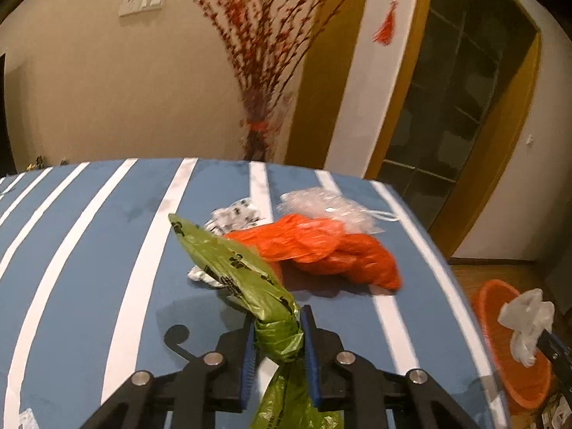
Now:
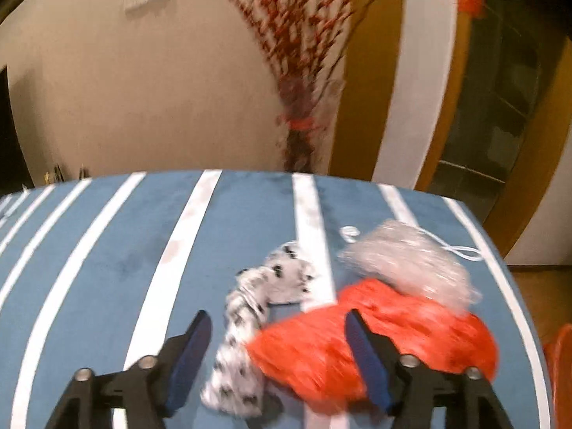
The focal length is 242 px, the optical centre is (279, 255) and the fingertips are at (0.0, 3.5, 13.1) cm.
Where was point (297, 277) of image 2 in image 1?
[250, 216]
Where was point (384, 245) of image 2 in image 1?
[306, 197]
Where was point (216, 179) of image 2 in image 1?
[194, 164]
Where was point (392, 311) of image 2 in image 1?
[306, 225]
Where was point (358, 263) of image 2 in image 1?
[289, 208]
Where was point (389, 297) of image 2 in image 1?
[306, 220]
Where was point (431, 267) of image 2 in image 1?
[340, 209]
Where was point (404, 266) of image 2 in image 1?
[316, 205]
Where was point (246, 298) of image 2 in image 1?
[217, 223]
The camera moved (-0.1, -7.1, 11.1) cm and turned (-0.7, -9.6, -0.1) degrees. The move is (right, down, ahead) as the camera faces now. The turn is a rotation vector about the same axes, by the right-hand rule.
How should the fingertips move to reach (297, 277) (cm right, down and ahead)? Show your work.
In image 1: (250, 216)
Lens distortion: small
Corrected for the turn = (250, 216) rotated by (0.7, 9.6, 0.1) degrees = (291, 213)
Disparity in y = 213 - 277 = -64 px
Pixels from centre = 213 - 255 = -42 px
Depth = (focal length × move down - pixels from centre × move ahead) / disparity = (242 × (-7.1) - (-42) × 11.1) / (-64) = (-1718.2 - (-466.2)) / (-64) = -1252 / (-64) = 19.6 cm
Right of the camera = (x - centre x) × depth / focal length = (297 - 279) × 19.6 / 242 = 1.5 cm
Down from the camera = (y - centre y) × depth / focal length = (277 - 255) × 19.6 / 242 = 1.8 cm
From the fingertips = (right, down, depth) - fingertips = (1.5, 1.8, 19.6) - (0.0, 3.5, 13.1) = (1.5, -1.7, 6.5) cm
Between the fingers? no
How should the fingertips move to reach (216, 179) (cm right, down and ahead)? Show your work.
In image 1: (194, 164)
Lens distortion: too large to triangulate
Depth by eye ≈ 31.9 cm
Right of the camera ≈ -8.8 cm
Down from the camera ≈ -10.6 cm
From the fingertips = (right, down, depth) - fingertips = (-8.8, -10.6, 31.9) - (0.0, 3.5, 13.1) = (-8.8, -14.1, 18.8) cm
Between the fingers? no
